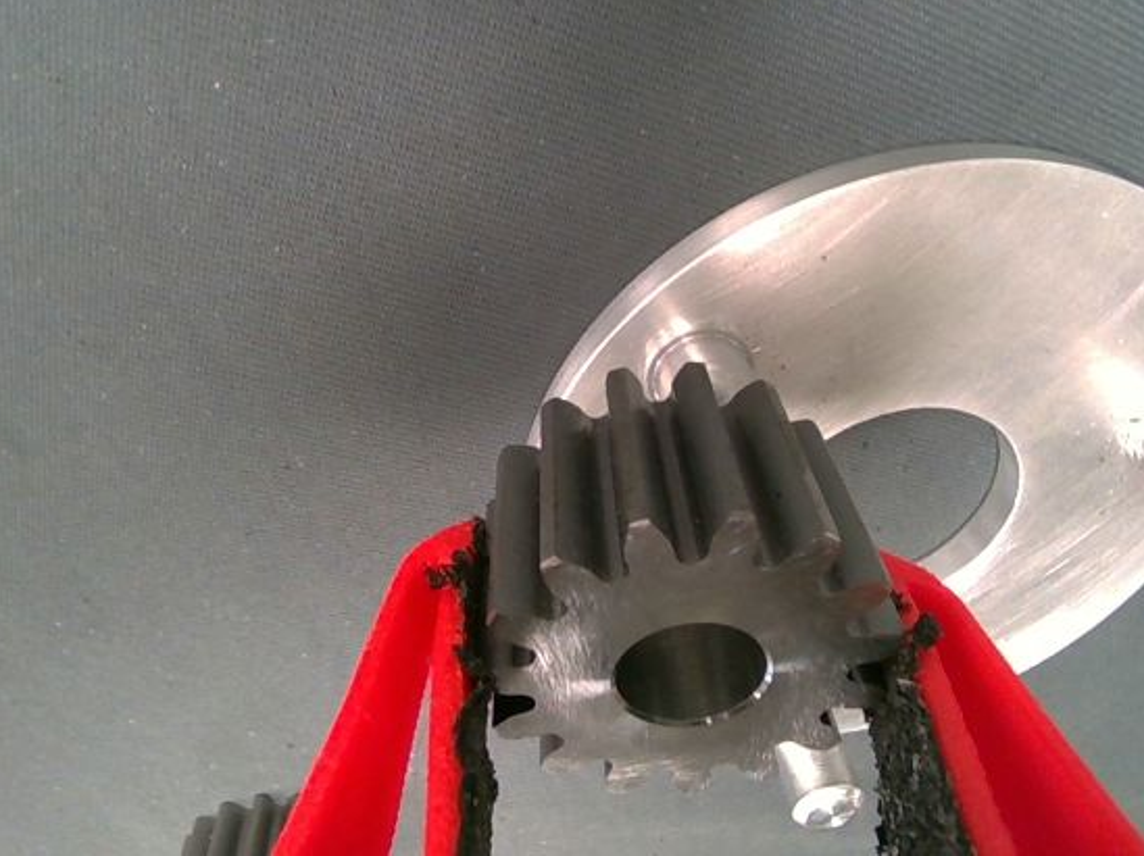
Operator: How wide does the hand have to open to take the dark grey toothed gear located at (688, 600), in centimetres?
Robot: 3.6 cm.
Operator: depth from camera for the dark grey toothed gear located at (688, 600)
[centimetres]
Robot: 7.3 cm.
